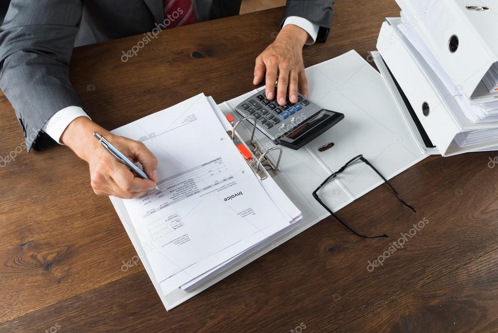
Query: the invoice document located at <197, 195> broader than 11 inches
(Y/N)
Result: N
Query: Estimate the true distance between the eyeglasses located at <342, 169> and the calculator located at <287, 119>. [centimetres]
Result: 12.5 centimetres
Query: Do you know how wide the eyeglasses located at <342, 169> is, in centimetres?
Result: About 16.1 centimetres, judging by the image.
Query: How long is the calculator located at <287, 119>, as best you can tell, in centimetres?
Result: It comes to about 17.2 centimetres.
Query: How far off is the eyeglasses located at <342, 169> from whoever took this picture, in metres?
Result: Its depth is about 0.786 metres.
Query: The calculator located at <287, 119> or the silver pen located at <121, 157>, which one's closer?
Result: The silver pen.
